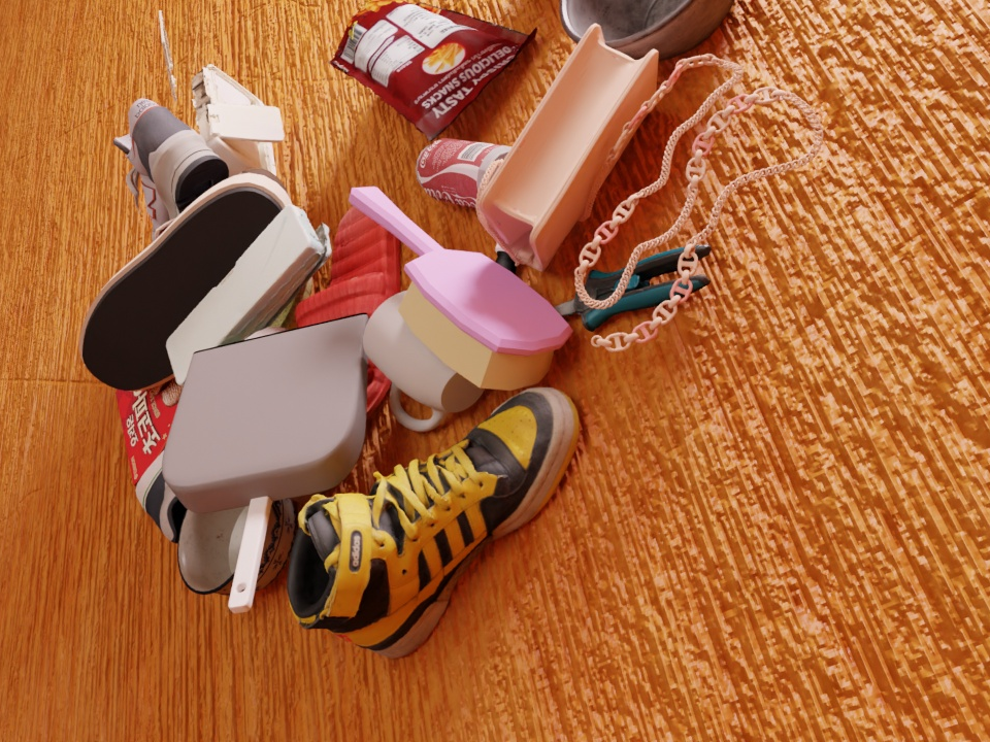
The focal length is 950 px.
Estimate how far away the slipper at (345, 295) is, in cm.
84.9
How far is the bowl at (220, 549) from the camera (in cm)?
82.7
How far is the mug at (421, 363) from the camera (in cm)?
74.3
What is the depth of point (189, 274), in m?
0.92
